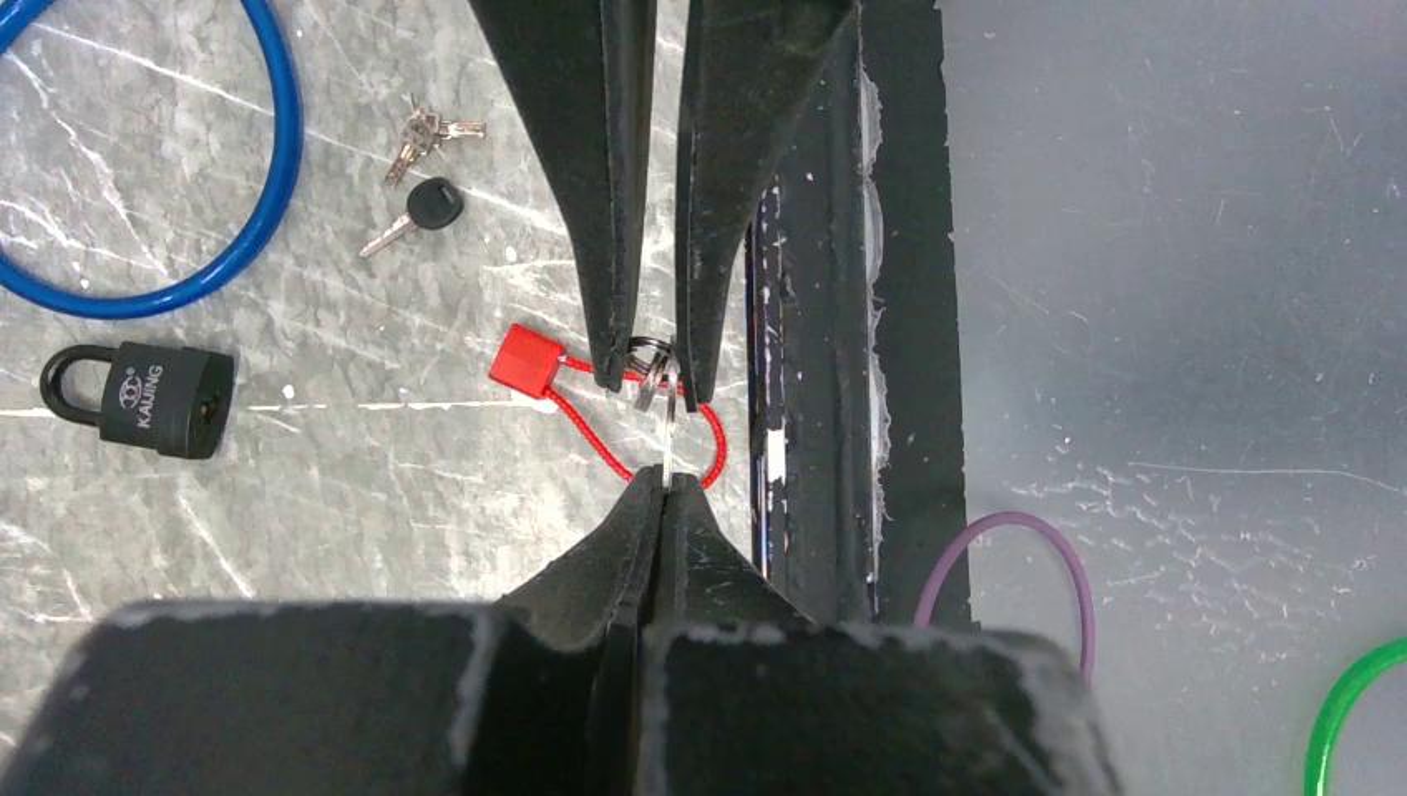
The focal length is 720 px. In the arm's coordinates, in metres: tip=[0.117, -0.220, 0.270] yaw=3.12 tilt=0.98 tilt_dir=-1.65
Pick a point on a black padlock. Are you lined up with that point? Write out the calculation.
Black padlock: at (168, 390)
Where the gripper would land if lowered straight down: (653, 473)
Gap right in the picture: about -0.246 m
Gap up in the picture: about 0.039 m
Picture right, in the arm's axes = (cos(yaw), sin(yaw)) = (cos(3.12), sin(3.12)) = (-1.000, 0.022)
Picture up, in the arm's axes = (-sin(yaw), cos(yaw)) = (-0.022, -1.000)
Move = gap right * picture right + gap up * picture up = -0.246 * (-1.000, 0.022) + 0.039 * (-0.022, -1.000) = (0.245, -0.044) m
Target = tip + move = (0.117, -0.220) + (0.245, -0.044) = (0.362, -0.264) m
Length of the move = sqrt(0.245^2 + (-0.044)^2) = 0.249 m
Lined up (within 0.02 m)? 0.249 >= 0.02, so no
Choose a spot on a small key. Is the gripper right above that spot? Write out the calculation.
Small key: at (432, 203)
Where the gripper would land if lowered straight down: (653, 473)
Gap right in the picture: about -0.126 m
Gap up in the picture: about 0.148 m
Picture right, in the arm's axes = (cos(yaw), sin(yaw)) = (cos(3.12), sin(3.12)) = (-1.000, 0.022)
Picture up, in the arm's axes = (-sin(yaw), cos(yaw)) = (-0.022, -1.000)
Move = gap right * picture right + gap up * picture up = -0.126 * (-1.000, 0.022) + 0.148 * (-0.022, -1.000) = (0.123, -0.151) m
Target = tip + move = (0.117, -0.220) + (0.123, -0.151) = (0.240, -0.371) m
Length of the move = sqrt(0.123^2 + (-0.151)^2) = 0.195 m
Lined up (within 0.02 m)? 0.195 >= 0.02, so no
